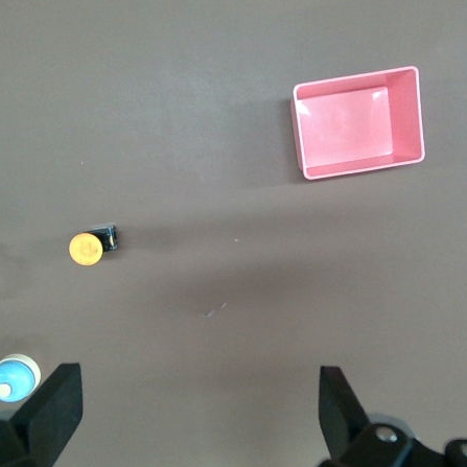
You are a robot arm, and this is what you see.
Q1. From this photo, how wide is the yellow button in inches?
A1. Roughly 1.5 in.

Q2. How far away does the pink box sit from the point where this was shot in inches?
A2. Roughly 21.1 in.

Q3. Please compute the straight-line distance between the pink box at pixel (357, 123) and the yellow button at pixel (86, 249). (Unit: inches)
A3. Roughly 15.0 in.

